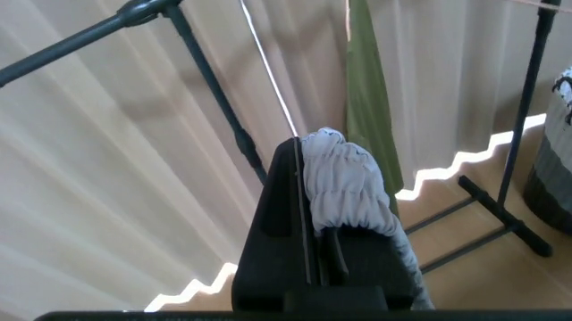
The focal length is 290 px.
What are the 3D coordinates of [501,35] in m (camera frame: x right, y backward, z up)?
(0.650, -0.862, 0.370)

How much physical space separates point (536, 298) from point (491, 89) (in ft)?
2.24

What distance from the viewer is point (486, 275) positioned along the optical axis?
96.5 cm

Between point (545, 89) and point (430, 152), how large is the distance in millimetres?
469

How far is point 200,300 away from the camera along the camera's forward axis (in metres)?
1.19

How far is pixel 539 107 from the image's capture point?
3.634ft

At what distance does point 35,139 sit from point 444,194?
133.1 centimetres

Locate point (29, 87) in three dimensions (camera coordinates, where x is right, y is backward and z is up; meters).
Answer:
(-0.504, -0.569, 0.140)

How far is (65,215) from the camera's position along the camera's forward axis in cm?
76.0

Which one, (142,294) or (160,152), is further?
(142,294)

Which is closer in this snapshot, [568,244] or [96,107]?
[96,107]

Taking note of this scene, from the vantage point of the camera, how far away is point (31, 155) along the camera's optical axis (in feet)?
2.12

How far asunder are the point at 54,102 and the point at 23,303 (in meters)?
0.73

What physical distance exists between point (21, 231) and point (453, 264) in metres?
1.32

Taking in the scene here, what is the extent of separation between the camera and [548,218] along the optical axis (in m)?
0.99

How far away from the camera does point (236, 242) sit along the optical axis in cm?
105.9

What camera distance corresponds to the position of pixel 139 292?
3.486 ft

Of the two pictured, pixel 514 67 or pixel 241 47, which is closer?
pixel 241 47

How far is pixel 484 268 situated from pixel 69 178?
1283 mm

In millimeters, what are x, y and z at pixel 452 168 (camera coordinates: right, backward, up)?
(697, -1196, -43)

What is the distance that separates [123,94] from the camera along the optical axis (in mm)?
635
